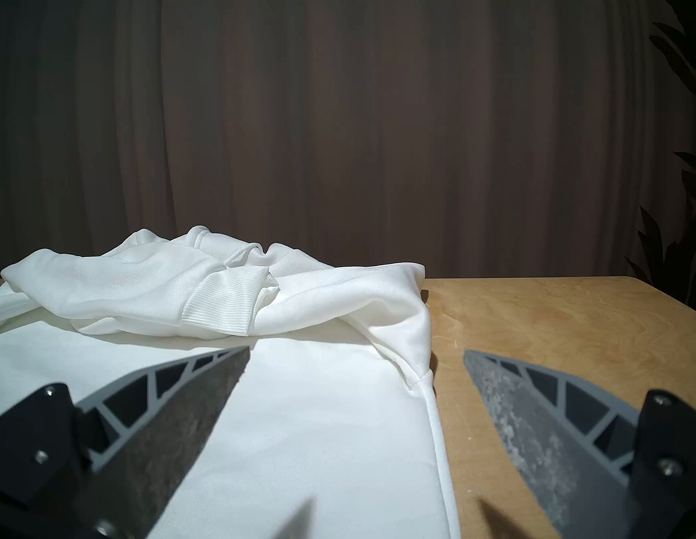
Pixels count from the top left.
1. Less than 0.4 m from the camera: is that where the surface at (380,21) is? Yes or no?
No.
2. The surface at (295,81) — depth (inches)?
35.4
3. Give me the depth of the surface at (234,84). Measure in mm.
907
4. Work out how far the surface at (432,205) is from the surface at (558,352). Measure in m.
0.766
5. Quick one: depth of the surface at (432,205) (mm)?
982
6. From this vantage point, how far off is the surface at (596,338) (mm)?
285
